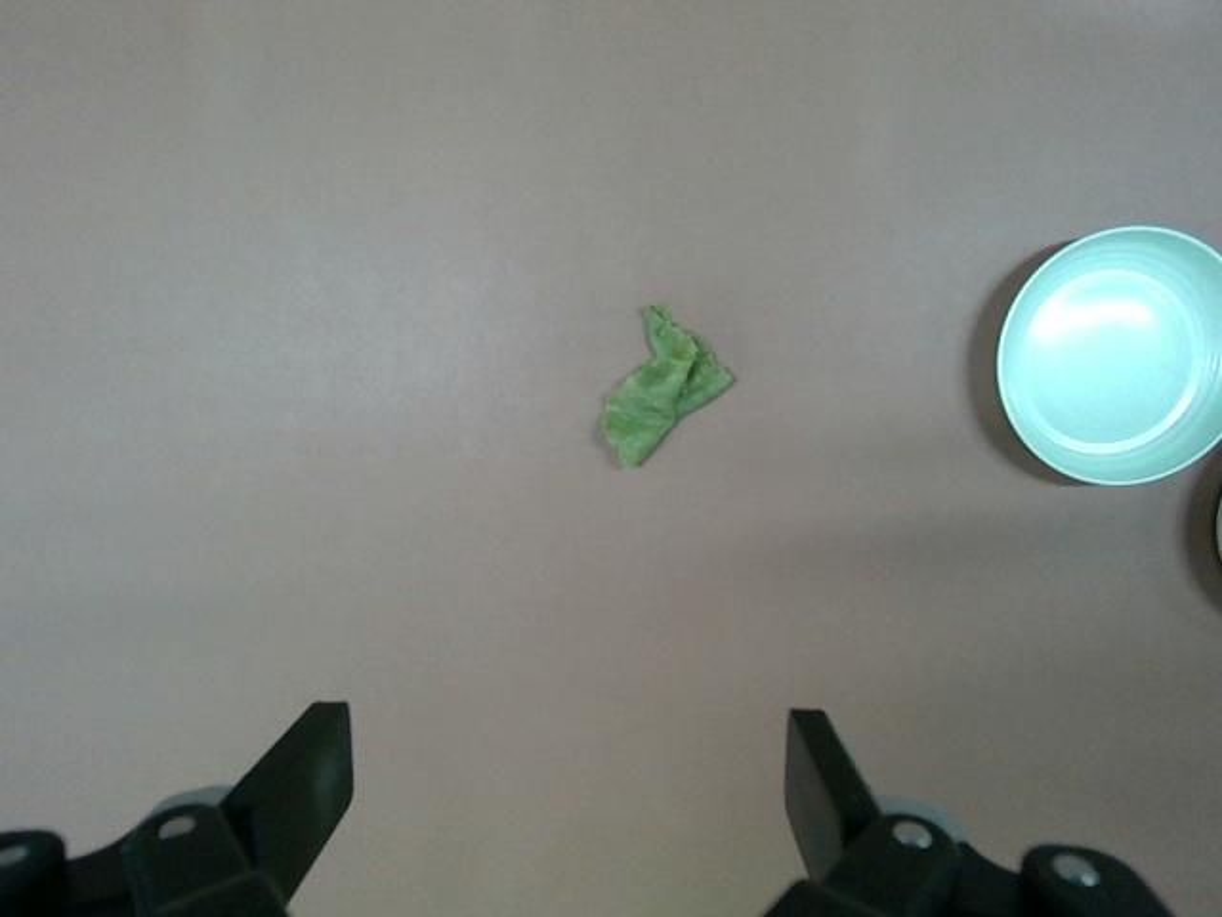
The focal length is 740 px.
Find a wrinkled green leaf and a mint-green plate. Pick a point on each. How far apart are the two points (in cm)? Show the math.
Wrinkled green leaf: pixel (684, 377), depth ≈ 58.5 cm
Mint-green plate: pixel (1110, 352), depth ≈ 58.9 cm
Gap across the image ≈ 34.4 cm
Depth gap = 58.9 - 58.5 = 0.4 cm
Straight-line distance = √(gap across the image² + depth gap²) = √(34.4² + 0.4²) = 34.4 cm
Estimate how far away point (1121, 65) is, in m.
0.569
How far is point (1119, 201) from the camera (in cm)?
58.1
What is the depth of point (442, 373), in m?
0.612
